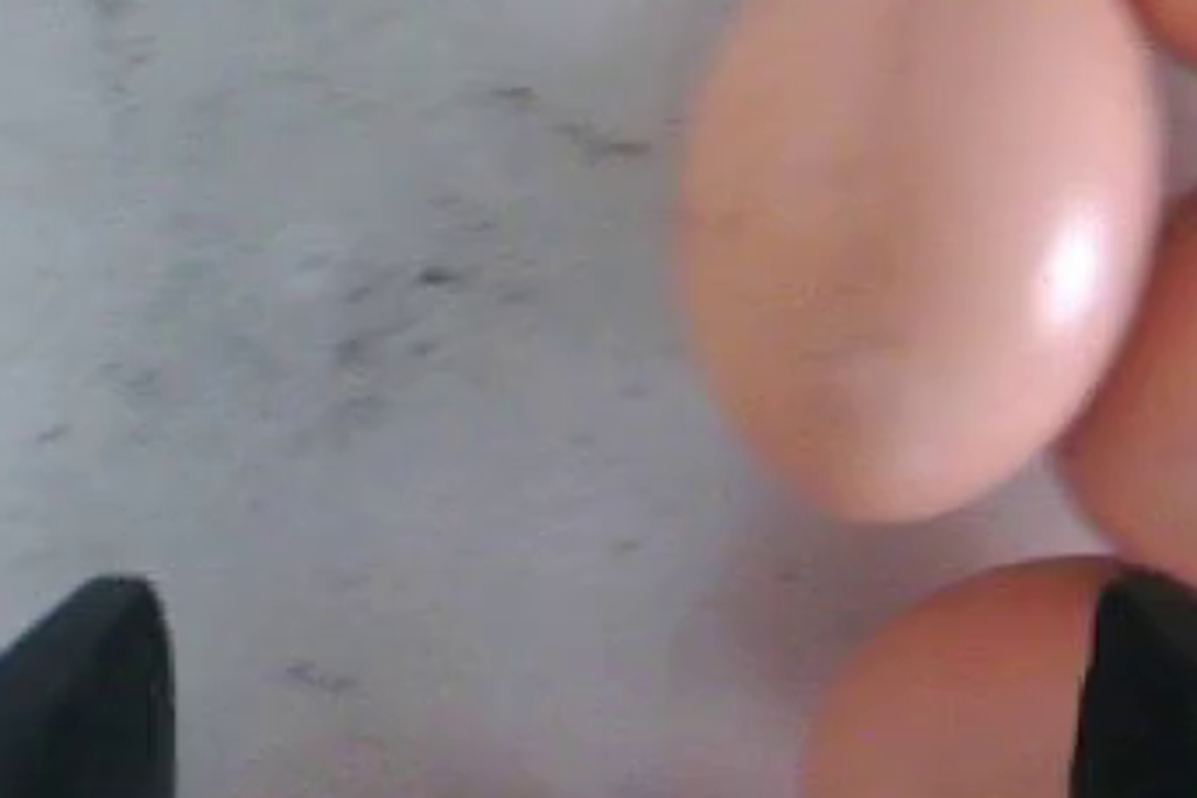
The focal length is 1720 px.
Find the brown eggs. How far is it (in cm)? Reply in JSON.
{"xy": [922, 194], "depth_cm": 13.5}
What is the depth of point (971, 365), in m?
0.136
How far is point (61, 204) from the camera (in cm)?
17.1
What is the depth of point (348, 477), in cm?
18.0
